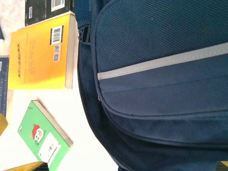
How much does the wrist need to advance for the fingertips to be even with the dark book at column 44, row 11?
Roughly 33.7 cm
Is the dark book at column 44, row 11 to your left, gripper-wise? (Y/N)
Y
